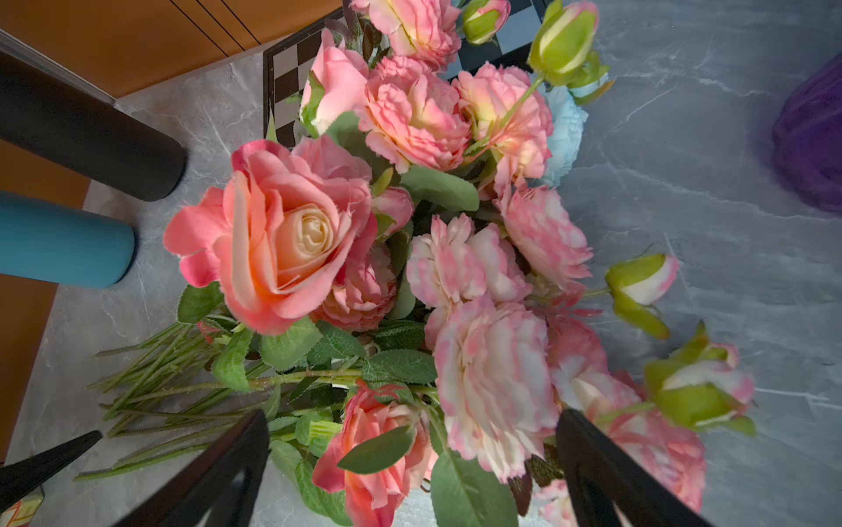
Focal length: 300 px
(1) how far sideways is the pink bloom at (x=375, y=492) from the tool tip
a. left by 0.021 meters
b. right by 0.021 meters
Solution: a
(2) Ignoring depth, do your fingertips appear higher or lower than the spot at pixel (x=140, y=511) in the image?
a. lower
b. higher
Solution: b
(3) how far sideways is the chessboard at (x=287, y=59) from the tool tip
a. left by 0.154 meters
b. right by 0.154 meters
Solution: a
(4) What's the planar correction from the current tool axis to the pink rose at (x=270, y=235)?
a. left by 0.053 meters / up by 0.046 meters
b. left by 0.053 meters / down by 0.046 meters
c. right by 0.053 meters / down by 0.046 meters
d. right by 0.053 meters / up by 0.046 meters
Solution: a
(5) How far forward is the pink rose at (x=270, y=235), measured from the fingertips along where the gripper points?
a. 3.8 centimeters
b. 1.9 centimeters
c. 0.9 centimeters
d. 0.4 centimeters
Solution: a
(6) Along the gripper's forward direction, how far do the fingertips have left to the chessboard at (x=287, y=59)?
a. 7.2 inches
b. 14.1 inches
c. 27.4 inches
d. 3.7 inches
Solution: b
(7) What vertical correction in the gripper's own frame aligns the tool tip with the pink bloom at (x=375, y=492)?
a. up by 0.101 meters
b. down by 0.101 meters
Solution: b
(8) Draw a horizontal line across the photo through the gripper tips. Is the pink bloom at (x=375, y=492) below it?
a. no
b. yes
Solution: b
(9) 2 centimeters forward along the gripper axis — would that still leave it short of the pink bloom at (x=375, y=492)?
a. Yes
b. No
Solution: a
